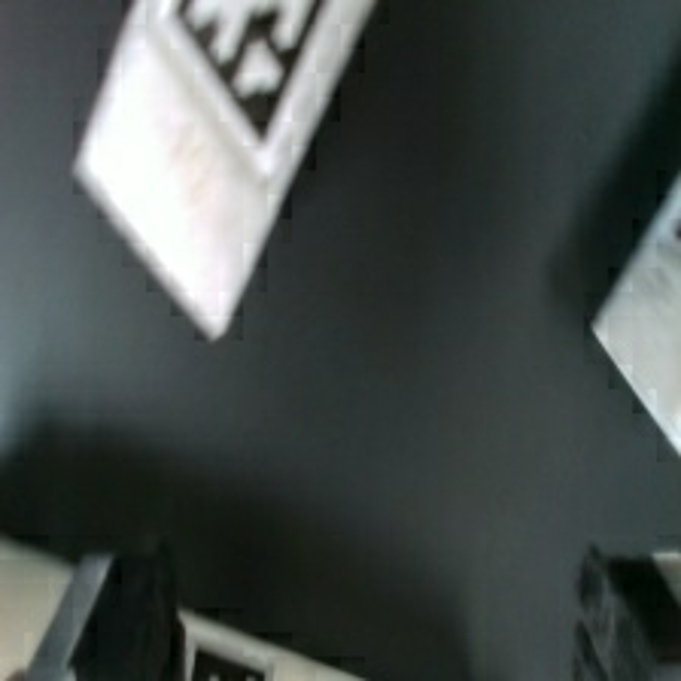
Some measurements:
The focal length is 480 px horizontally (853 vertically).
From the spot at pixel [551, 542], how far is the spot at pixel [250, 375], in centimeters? 9.2cm
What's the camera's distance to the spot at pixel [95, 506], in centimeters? 13.3cm
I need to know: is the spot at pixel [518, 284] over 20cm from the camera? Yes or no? no
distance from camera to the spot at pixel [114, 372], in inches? 4.9in
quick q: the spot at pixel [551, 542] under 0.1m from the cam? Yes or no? no
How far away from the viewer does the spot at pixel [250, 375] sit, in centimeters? 12.8cm
